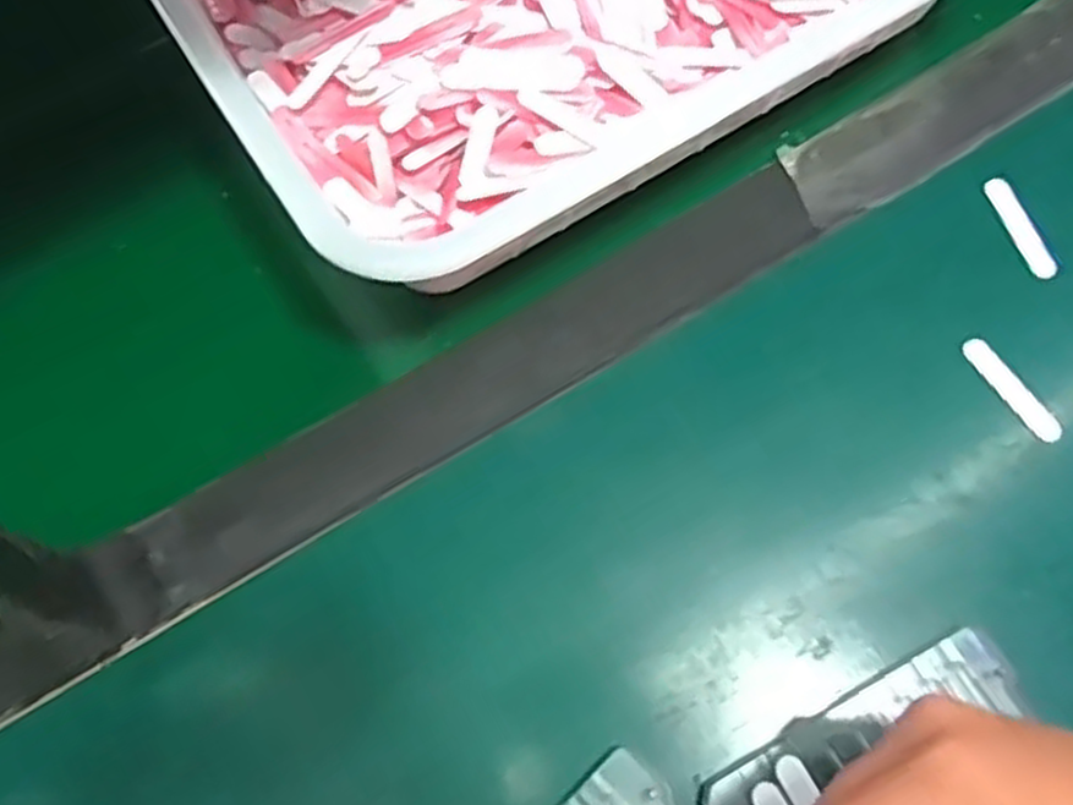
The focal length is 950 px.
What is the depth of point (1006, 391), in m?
0.40
